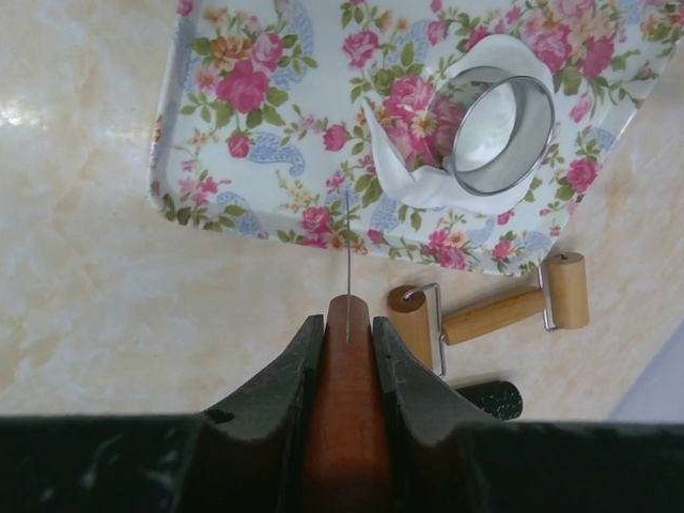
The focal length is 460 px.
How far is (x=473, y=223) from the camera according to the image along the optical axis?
342 mm

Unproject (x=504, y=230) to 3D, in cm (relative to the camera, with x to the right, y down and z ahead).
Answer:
(12.8, -2.0, 35.6)

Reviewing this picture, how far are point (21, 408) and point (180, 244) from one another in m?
0.156

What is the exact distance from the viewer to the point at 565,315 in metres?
0.383

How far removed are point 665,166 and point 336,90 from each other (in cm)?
30.8

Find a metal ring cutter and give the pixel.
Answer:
(503,112)

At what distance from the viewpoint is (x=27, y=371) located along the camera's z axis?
0.289m

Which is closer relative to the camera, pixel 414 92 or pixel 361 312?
pixel 361 312

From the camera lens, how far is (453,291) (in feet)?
1.233

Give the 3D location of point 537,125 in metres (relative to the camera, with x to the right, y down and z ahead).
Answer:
(0.127, -0.085, 0.295)

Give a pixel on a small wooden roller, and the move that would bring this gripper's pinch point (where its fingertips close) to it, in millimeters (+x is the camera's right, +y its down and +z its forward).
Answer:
(498, 310), offset (125, 23, 224)

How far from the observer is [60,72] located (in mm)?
211

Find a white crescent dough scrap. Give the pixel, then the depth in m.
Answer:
(413, 182), 0.301 m

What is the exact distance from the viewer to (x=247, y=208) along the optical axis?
0.898ft

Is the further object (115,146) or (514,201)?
(514,201)

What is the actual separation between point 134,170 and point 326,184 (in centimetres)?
10.6

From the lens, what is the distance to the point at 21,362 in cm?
28.5

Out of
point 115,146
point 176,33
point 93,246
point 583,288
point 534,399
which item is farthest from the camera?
point 534,399

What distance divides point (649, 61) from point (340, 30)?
22.1 cm

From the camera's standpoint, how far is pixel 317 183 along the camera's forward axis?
28.0cm
